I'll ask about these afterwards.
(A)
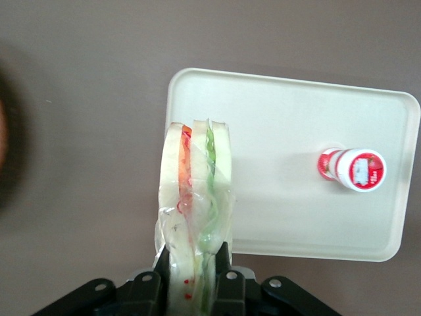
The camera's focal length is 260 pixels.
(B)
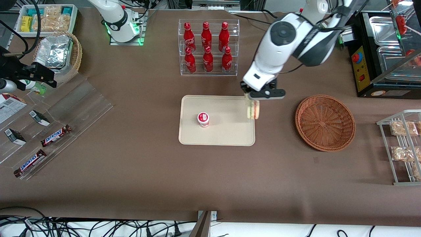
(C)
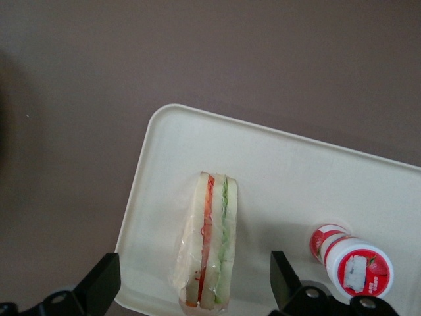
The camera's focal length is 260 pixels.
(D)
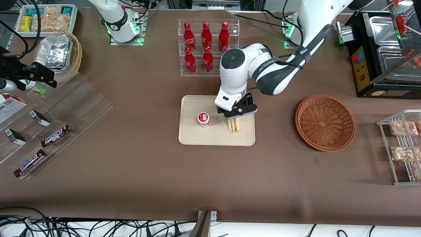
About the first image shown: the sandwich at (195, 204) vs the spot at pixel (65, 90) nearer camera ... the sandwich at (195, 204)
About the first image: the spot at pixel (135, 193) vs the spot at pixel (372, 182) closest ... the spot at pixel (372, 182)
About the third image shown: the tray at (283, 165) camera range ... 12in
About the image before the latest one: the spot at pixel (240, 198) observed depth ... 12in
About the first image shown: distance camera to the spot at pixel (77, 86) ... 14in
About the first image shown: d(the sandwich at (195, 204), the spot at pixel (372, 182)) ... 10in
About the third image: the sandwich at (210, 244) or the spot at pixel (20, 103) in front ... the sandwich at (210, 244)
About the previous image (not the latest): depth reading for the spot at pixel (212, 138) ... 13in
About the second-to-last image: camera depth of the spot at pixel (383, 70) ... 12in
